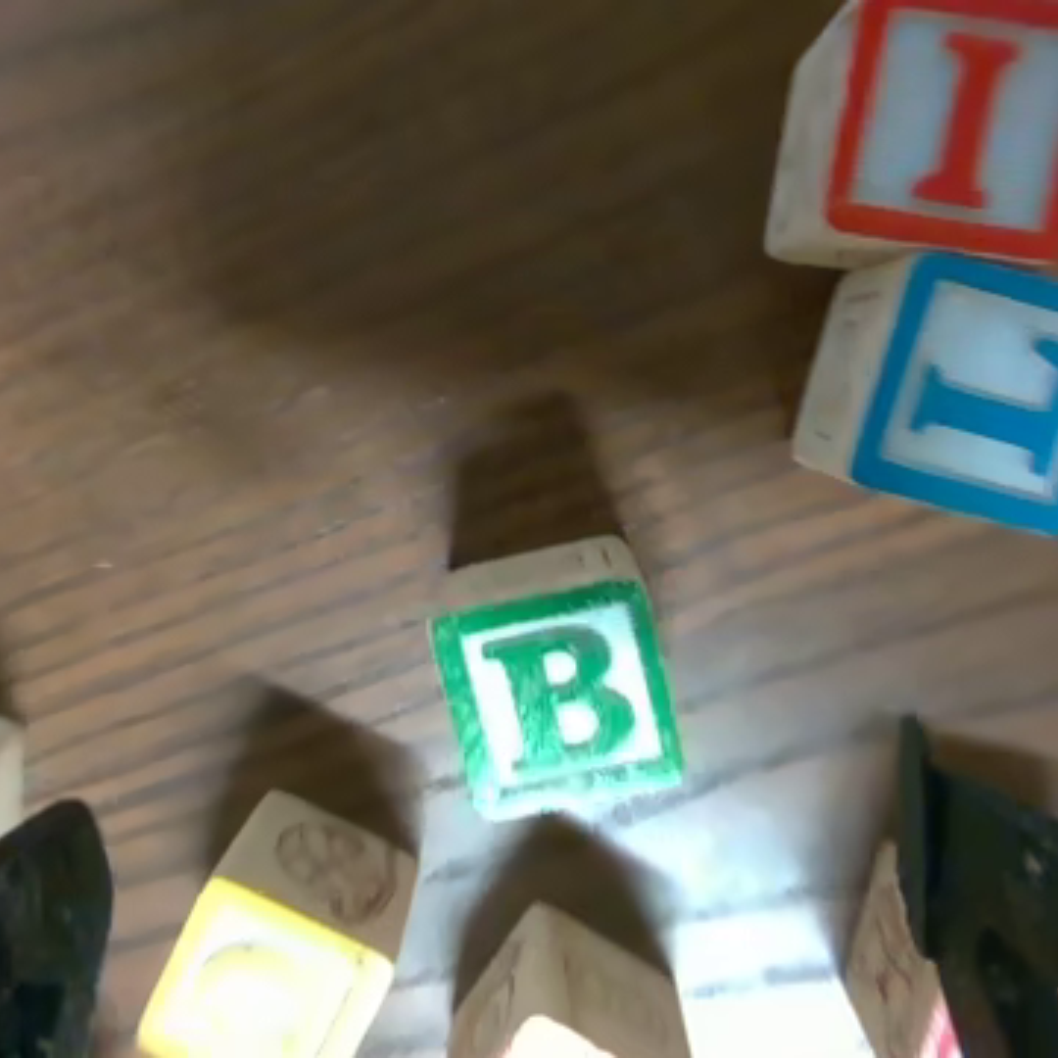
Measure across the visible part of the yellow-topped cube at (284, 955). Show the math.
Physical size ~ 3.0 cm
Endpoints: (193, 911), (381, 1002)
Size in pixels = sqrt((381 - 193)**2 + (1002 - 911)**2) = 209 px
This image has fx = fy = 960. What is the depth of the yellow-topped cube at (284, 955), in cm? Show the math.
Distance from the camera = focal length * physical size / size in pixels = 960 * 3.0 / 209 = 13.8 cm
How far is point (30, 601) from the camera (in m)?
0.165
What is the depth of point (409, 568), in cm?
16.0
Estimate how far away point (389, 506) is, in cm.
15.8
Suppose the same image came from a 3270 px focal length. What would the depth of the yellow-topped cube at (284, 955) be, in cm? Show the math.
Distance from the camera = focal length * physical size / size in pixels = 3270 * 3.0 / 209 = 46.9 cm
